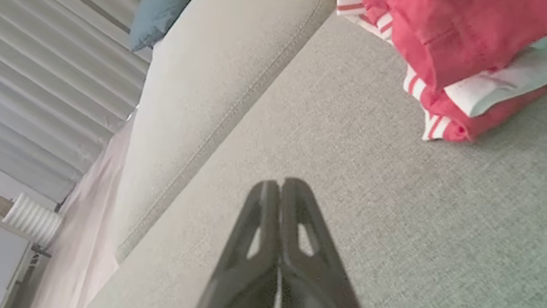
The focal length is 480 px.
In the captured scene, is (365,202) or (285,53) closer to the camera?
(365,202)

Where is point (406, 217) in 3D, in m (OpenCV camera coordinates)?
(0.058, 0.028, 0.212)

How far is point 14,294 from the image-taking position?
2873mm

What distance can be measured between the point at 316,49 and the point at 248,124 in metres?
0.093

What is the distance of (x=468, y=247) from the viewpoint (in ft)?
0.597

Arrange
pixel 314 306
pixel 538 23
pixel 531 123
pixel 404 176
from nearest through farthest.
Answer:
pixel 314 306
pixel 538 23
pixel 531 123
pixel 404 176

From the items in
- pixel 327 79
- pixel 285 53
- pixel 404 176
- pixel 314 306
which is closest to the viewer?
pixel 314 306

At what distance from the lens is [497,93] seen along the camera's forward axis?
186 millimetres

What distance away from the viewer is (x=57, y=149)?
4.083 metres

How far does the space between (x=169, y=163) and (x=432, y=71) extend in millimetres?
586

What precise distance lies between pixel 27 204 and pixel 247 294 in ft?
12.606

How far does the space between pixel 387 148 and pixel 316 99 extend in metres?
0.106

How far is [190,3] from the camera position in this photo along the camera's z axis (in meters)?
1.552

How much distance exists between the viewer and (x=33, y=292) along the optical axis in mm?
2979

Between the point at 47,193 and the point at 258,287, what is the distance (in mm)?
4615

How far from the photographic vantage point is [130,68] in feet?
12.724

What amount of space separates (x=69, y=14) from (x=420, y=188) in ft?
12.928

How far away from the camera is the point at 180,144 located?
2.368ft

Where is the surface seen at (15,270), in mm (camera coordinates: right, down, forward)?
(-1579, 711, 2934)

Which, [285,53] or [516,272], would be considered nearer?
[516,272]

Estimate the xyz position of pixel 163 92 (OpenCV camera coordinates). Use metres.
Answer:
(-0.223, -0.124, 0.977)

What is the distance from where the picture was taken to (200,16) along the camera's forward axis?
1.195m

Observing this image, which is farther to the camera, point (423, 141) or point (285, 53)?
point (285, 53)
